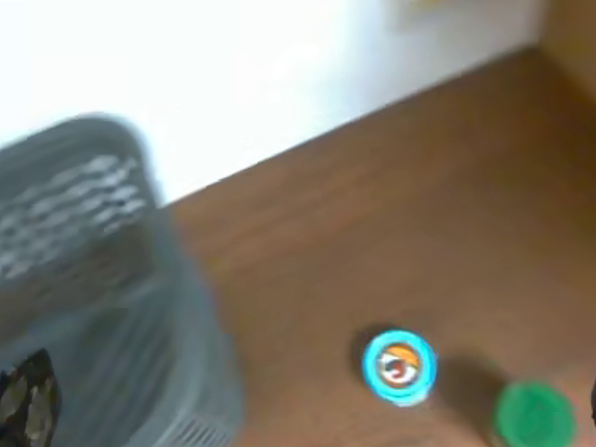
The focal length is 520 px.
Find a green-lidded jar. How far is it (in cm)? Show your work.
Position in the image: (534, 417)
Endpoints: (494, 421), (574, 421)
Size in pixels = 574 - 494 = 80 px
Actual size: about 6.8 cm
Depth = focal length * actual size / size in pixels = 520 * 6.8 / 80 = 44.2 cm
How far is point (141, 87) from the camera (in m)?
0.573
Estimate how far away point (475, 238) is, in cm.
64.2
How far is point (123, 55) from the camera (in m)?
0.534
